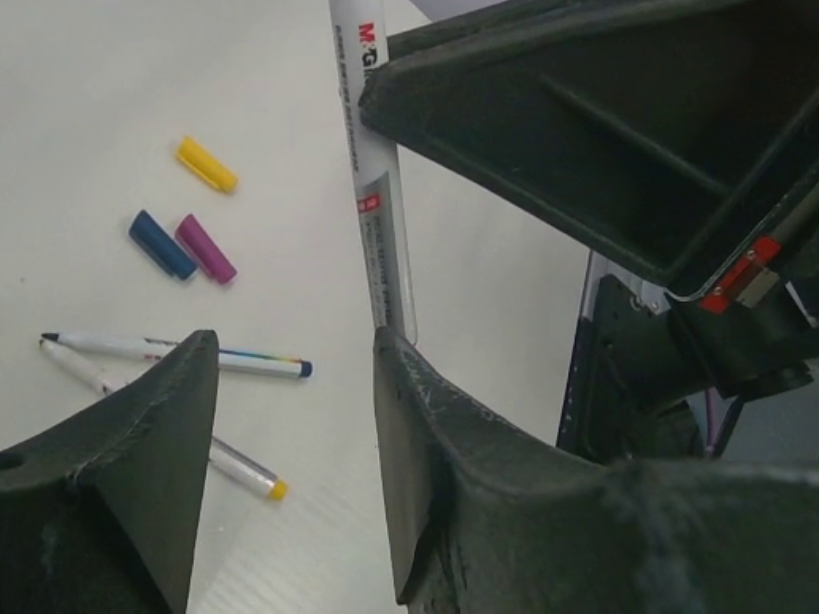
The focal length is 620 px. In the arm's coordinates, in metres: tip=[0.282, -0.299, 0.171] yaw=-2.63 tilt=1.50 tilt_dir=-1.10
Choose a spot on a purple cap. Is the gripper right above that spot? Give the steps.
Purple cap: at (191, 234)
Spot straight below the gripper: (112, 496)
Offset right in the image ≈ 0.012 m
Offset up in the image ≈ 0.134 m
Image right, in the arm's axes = (cos(yaw), sin(yaw)) = (cos(-2.63), sin(-2.63)) = (-0.872, -0.490)
Image up, in the arm's axes = (-sin(yaw), cos(yaw)) = (0.490, -0.872)
Move = offset right * image right + offset up * image up = 0.012 * (-0.872, -0.490) + 0.134 * (0.490, -0.872) = (0.055, -0.123) m
Target = tip + move = (0.282, -0.299) + (0.055, -0.123) = (0.337, -0.422) m
Distance to move = sqrt(0.055^2 + (-0.123)^2) = 0.135 m
Lined up (within 0.02 m)? 0.135 >= 0.02, so no
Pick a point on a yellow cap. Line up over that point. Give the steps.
Yellow cap: at (191, 153)
Spot straight below the gripper: (112, 496)
Offset right in the image ≈ 0.004 m
Offset up in the image ≈ 0.189 m
Image right, in the arm's axes = (cos(yaw), sin(yaw)) = (cos(-2.63), sin(-2.63)) = (-0.872, -0.490)
Image up, in the arm's axes = (-sin(yaw), cos(yaw)) = (0.490, -0.872)
Move = offset right * image right + offset up * image up = 0.004 * (-0.872, -0.490) + 0.189 * (0.490, -0.872) = (0.089, -0.167) m
Target = tip + move = (0.282, -0.299) + (0.089, -0.167) = (0.371, -0.466) m
Distance to move = sqrt(0.089^2 + (-0.167)^2) = 0.189 m
Lined up before the move (within 0.02 m)? 0.189 >= 0.02, so no
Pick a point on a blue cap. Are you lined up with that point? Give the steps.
Blue cap: at (149, 237)
Spot straight below the gripper: (112, 496)
Offset right in the image ≈ -0.009 m (measured parallel to the ground, though from here the point appears right of the landing spot)
Offset up in the image ≈ 0.123 m
Image right, in the arm's axes = (cos(yaw), sin(yaw)) = (cos(-2.63), sin(-2.63)) = (-0.872, -0.490)
Image up, in the arm's axes = (-sin(yaw), cos(yaw)) = (0.490, -0.872)
Move = offset right * image right + offset up * image up = -0.009 * (-0.872, -0.490) + 0.123 * (0.490, -0.872) = (0.068, -0.103) m
Target = tip + move = (0.282, -0.299) + (0.068, -0.103) = (0.350, -0.402) m
Distance to move = sqrt(0.068^2 + (-0.103)^2) = 0.123 m
Lined up (within 0.02 m)? 0.123 >= 0.02, so no
